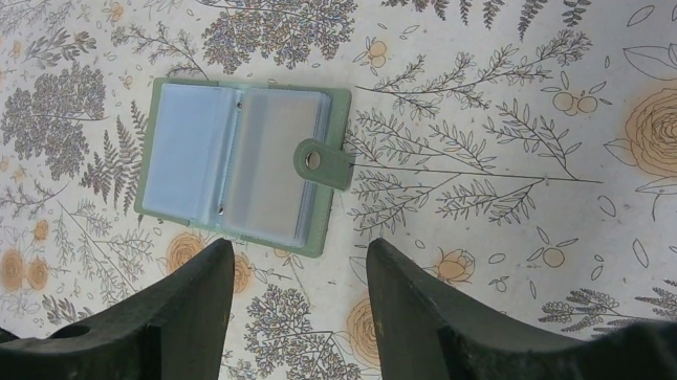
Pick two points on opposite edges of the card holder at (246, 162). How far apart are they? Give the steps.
Real size ≈ 9.9 cm
Opposite edges: (235, 236), (258, 86)
Apparent size = sqrt((258 - 235)^2 + (236 - 86)^2) = 152 px
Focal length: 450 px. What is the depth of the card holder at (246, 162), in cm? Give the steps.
Distance from the camera = focal length * real size / apparent size = 450 * 9.9 / 152 = 29.3 cm
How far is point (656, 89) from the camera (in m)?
0.20
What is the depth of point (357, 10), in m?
0.28
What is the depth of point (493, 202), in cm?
23.3
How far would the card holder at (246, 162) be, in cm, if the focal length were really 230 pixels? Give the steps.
Distance from the camera = focal length * real size / apparent size = 230 * 9.9 / 152 = 15.0 cm
